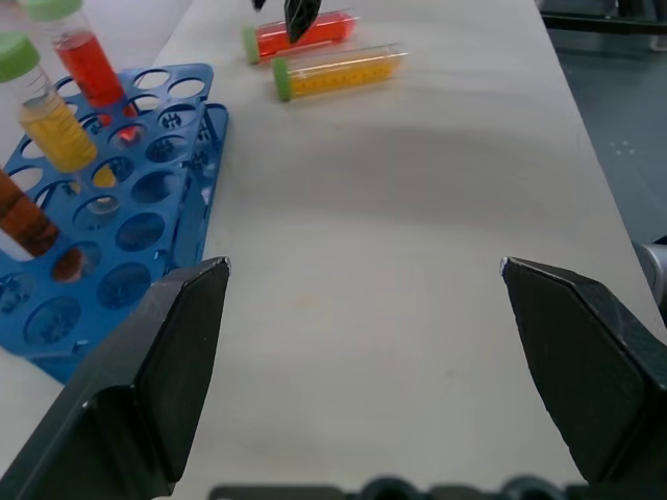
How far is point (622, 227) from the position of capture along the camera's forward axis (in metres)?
0.248

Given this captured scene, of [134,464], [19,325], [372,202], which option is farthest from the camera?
[372,202]

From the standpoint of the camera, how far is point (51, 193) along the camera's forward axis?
261 millimetres

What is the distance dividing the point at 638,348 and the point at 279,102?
34.5cm

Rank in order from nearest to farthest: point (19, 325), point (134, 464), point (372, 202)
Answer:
point (134, 464) → point (19, 325) → point (372, 202)

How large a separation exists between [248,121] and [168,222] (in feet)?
0.492

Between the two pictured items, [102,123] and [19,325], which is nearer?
[19,325]

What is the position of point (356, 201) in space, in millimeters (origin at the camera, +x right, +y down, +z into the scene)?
(17, -34, 282)

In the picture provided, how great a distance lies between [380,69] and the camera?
1.188 feet

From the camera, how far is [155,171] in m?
0.258

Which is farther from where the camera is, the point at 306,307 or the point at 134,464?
the point at 306,307

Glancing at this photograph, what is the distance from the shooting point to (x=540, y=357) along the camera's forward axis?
0.276 ft

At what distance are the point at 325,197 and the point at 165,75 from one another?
20.1cm

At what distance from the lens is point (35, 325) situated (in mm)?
211

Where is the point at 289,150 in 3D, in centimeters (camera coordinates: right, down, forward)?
(-3.4, -7.9, 32.3)

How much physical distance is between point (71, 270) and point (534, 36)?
1.394 ft

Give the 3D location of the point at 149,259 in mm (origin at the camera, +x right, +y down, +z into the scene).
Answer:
(-99, 5, 222)

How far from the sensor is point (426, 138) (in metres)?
0.314

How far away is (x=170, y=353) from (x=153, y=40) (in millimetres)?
496

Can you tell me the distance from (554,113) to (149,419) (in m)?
0.350

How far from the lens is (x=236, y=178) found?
1.019ft

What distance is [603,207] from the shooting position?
0.849 ft

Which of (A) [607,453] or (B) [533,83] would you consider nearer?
(A) [607,453]
